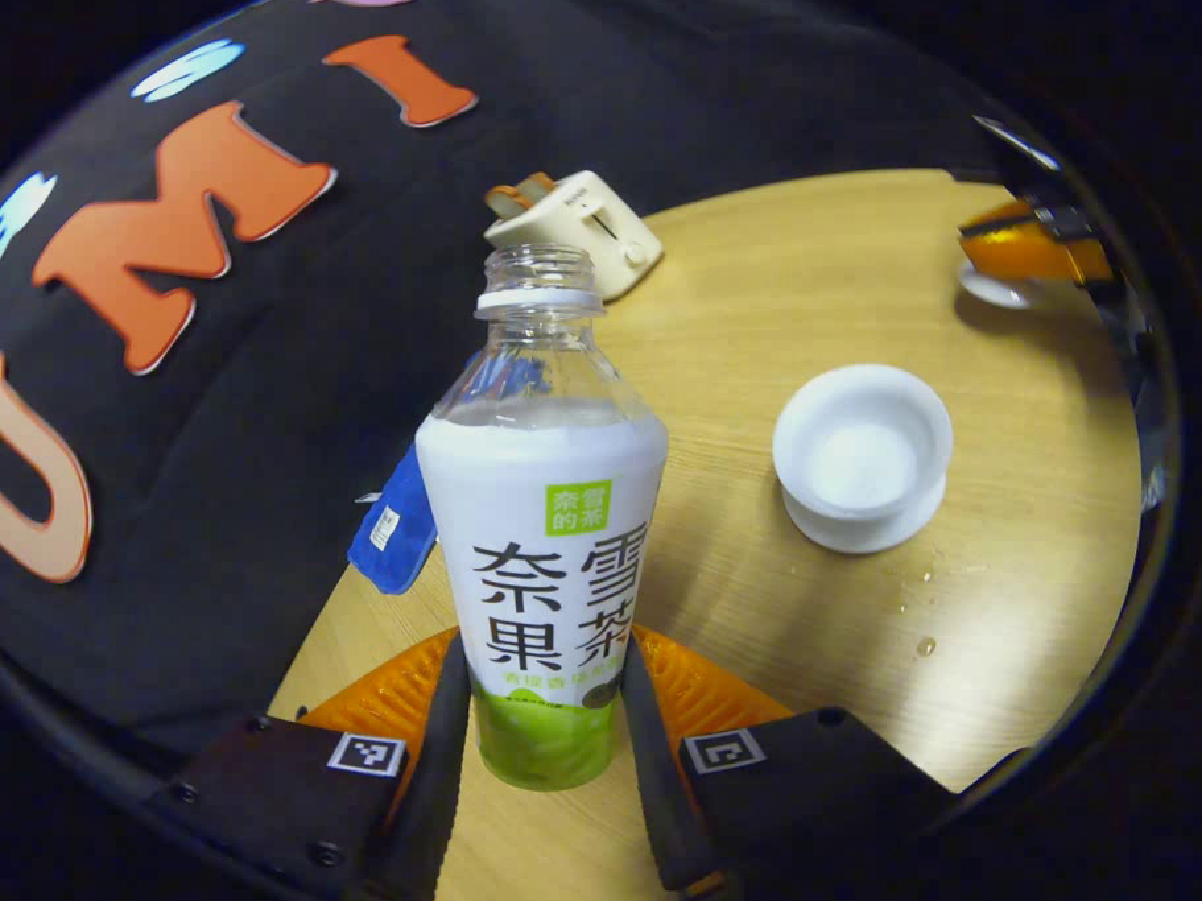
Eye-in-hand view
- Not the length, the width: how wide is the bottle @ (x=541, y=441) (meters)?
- ~0.050m
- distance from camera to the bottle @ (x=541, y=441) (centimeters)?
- ~7.7cm
